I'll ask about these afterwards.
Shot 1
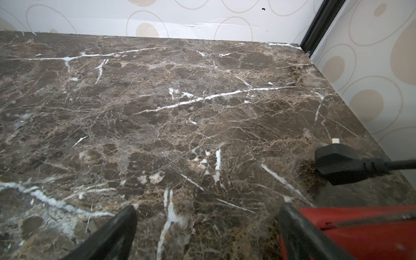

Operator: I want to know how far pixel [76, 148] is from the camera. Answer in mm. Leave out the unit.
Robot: 174
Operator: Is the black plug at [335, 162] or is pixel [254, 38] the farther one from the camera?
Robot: pixel [254, 38]
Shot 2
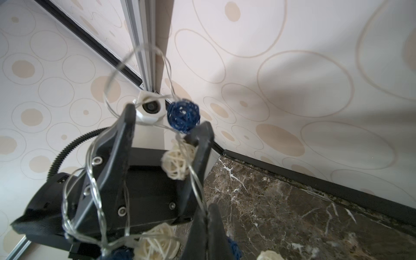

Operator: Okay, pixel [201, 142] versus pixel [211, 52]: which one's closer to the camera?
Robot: pixel [201, 142]
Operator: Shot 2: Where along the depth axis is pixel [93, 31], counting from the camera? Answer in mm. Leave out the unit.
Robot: 498
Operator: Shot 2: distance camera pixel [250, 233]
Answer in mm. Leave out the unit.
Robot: 341
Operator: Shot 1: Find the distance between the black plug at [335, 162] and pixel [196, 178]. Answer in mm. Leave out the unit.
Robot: 152
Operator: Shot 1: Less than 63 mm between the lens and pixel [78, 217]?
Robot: Nope
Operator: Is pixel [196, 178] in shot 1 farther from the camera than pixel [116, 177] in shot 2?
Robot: Yep
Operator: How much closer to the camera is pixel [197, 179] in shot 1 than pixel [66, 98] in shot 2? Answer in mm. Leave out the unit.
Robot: 391
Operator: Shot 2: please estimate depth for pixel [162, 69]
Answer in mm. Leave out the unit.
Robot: 386
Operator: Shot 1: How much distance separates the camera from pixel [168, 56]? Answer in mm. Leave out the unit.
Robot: 299
